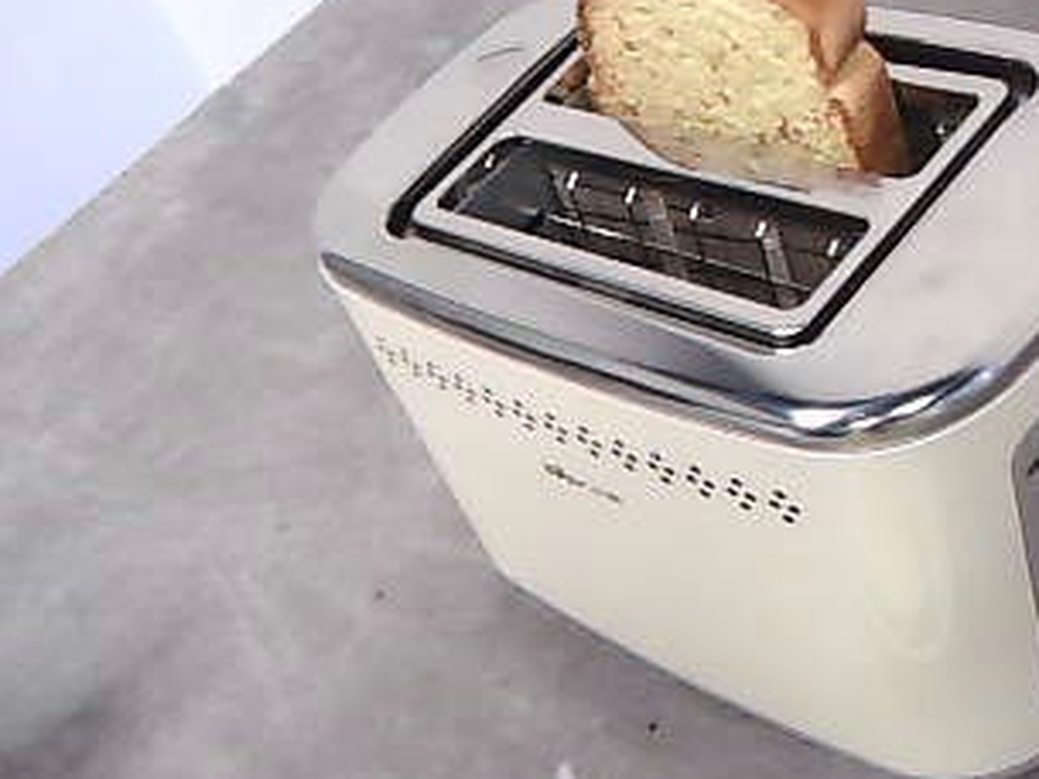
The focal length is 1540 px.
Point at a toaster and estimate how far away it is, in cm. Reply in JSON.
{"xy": [835, 442], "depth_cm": 36.3}
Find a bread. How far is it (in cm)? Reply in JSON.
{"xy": [722, 32], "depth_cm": 43.3}
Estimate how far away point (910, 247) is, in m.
0.383
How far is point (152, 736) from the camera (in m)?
0.618
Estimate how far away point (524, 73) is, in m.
0.493
